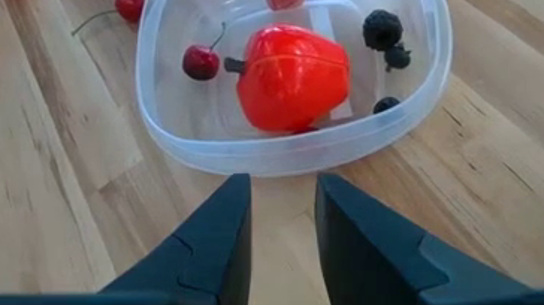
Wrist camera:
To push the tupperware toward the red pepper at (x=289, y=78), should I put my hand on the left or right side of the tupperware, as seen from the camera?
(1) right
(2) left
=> (2)
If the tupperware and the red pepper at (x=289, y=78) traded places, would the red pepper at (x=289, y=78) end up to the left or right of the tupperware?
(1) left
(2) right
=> (1)
